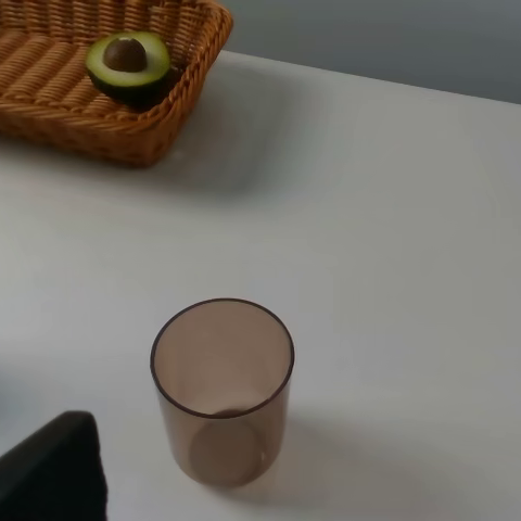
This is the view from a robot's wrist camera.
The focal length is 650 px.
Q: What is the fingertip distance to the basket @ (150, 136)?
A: Around 0.414 m.
